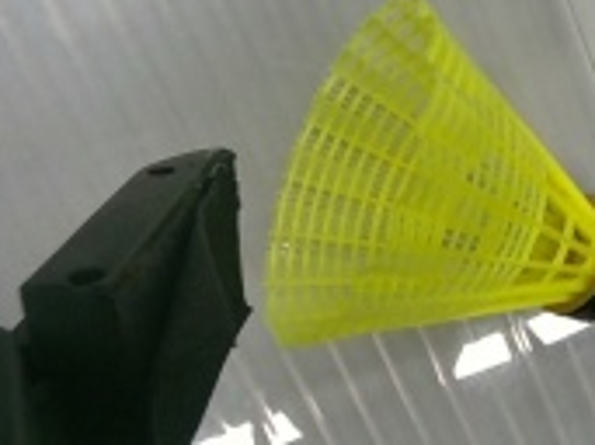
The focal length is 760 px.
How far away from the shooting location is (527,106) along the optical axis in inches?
6.62

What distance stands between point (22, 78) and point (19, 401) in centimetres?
11.5

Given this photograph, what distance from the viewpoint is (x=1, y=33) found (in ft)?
0.56

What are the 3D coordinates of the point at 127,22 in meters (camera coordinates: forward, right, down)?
(0.170, -0.035, -0.042)

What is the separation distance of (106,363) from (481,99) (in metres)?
0.09

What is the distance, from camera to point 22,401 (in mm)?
73

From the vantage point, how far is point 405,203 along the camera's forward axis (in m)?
0.14

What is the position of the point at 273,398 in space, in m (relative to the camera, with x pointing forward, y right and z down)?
(0.181, -0.005, 0.042)

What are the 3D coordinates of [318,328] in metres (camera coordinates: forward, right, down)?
(0.138, 0.004, 0.019)

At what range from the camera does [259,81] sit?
0.17 m

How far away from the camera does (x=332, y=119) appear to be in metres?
0.14

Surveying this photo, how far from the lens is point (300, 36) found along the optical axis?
0.553ft

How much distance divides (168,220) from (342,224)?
0.05 metres

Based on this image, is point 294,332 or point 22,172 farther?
point 22,172

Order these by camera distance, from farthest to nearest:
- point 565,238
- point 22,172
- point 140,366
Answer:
point 22,172 > point 565,238 > point 140,366

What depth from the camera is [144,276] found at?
0.273 ft

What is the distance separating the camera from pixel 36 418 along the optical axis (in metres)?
0.07

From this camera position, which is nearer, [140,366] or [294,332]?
[140,366]

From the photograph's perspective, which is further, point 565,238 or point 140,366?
point 565,238

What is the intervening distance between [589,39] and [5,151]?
130mm

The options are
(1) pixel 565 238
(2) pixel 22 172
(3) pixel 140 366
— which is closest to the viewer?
(3) pixel 140 366

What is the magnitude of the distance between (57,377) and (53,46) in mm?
107

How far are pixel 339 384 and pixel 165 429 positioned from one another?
9.8cm
